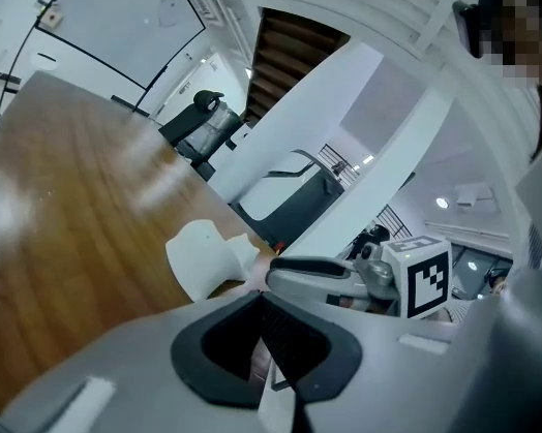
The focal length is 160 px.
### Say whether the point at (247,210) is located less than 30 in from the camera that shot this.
no

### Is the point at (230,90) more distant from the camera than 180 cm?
yes

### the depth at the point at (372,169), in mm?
826 mm

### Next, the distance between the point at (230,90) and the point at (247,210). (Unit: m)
3.803 m

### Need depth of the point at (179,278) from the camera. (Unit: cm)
16.3 cm

